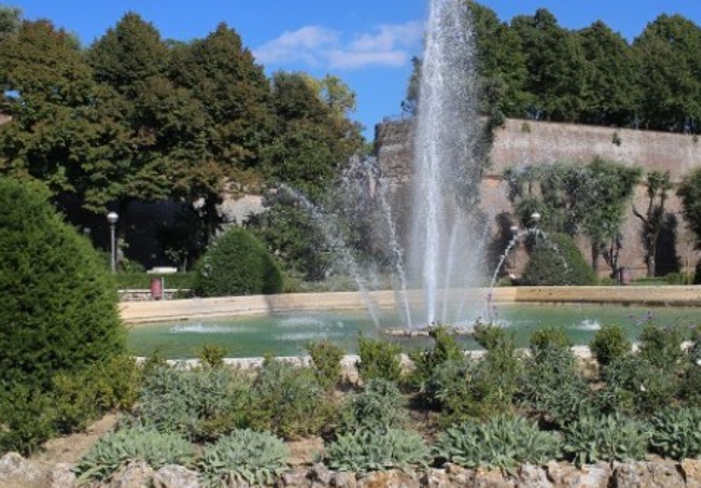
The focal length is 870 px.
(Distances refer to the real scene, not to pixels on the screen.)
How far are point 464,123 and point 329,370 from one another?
2761cm

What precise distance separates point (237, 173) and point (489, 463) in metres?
24.4

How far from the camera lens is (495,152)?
34.7m

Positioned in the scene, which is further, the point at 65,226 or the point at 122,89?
the point at 122,89

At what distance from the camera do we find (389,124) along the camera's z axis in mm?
35554

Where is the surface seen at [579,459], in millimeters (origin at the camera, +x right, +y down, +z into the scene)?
(1294, 1214, 4924)

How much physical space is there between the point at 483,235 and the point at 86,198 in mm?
13939

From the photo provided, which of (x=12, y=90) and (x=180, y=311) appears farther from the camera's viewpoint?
(x=12, y=90)

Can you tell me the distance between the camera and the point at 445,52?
18.1 metres

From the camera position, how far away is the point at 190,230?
31970 millimetres

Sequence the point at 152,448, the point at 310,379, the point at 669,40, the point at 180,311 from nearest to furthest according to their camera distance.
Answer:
1. the point at 152,448
2. the point at 310,379
3. the point at 180,311
4. the point at 669,40

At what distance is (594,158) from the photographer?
33.9 meters

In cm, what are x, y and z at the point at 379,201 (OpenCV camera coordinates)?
(106, -157, 3195)

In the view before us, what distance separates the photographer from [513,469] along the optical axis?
469 centimetres

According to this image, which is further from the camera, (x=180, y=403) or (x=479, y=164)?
(x=479, y=164)

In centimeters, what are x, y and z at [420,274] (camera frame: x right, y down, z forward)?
(187, 82, 2324)

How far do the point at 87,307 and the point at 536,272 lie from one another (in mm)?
18091

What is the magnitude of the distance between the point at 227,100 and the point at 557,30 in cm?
2008

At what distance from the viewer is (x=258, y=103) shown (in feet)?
96.9

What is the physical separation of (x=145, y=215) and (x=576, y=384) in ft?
104

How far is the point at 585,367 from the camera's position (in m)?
7.42

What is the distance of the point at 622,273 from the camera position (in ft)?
87.5

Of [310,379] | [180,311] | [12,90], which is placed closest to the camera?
[310,379]
